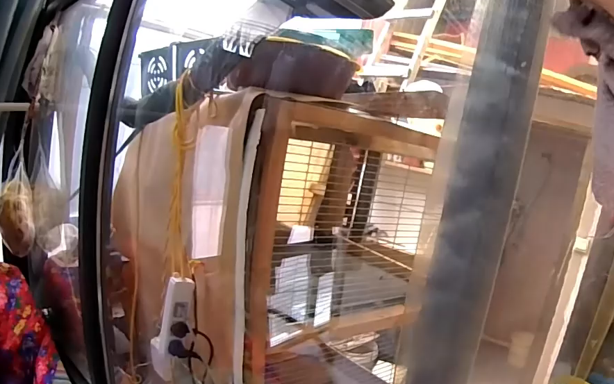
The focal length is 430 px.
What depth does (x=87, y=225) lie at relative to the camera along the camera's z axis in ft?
3.136

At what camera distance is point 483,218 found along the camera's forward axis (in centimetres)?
36.2

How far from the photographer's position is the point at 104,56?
0.917m

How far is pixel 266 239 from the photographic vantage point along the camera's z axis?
82.6cm

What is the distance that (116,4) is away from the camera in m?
0.906

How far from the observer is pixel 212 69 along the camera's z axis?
139.3 cm

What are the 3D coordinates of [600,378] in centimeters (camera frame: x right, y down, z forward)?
(195.1, 125.1, 219.4)

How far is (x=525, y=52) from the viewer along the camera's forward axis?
0.288m

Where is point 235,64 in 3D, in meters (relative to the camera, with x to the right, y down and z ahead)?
(-0.279, -0.456, 1.492)

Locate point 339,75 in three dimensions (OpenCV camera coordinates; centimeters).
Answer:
(5.8, -24.8, 89.1)

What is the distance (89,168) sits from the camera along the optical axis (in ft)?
3.075

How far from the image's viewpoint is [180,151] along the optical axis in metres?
0.838
